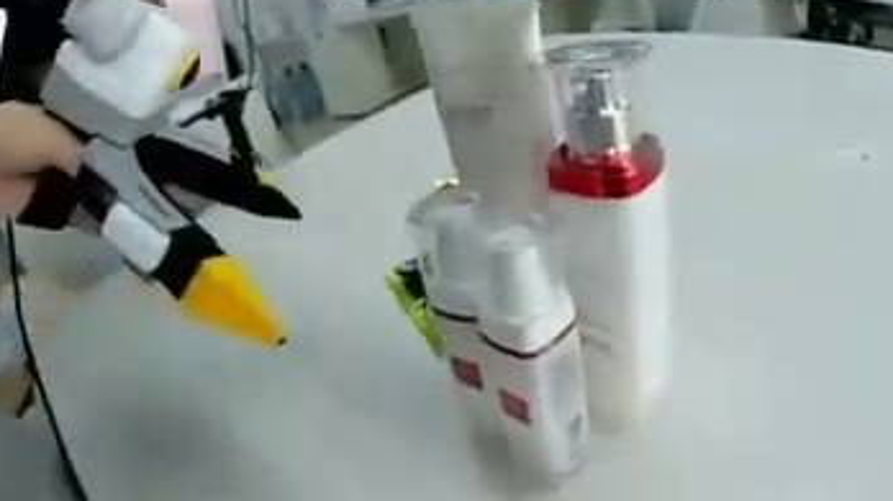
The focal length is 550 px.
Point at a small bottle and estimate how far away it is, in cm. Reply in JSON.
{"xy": [527, 314], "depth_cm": 17.8}
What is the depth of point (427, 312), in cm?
35.9
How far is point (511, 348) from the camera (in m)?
0.183
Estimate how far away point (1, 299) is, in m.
1.200
